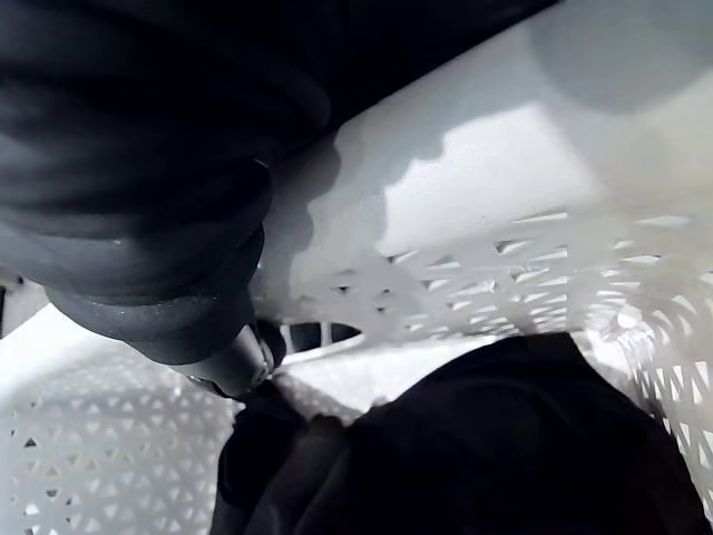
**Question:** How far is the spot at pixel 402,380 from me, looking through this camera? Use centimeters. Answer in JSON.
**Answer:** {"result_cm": 22.4}

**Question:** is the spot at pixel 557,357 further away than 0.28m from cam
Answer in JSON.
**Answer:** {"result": false}

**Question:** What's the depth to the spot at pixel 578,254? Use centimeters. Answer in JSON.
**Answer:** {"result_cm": 9.3}

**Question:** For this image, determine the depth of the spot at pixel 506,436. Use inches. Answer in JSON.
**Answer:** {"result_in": 6.9}

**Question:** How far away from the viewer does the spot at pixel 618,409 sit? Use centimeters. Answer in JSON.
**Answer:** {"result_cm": 17.7}

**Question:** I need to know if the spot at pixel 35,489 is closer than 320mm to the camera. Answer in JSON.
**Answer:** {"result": true}

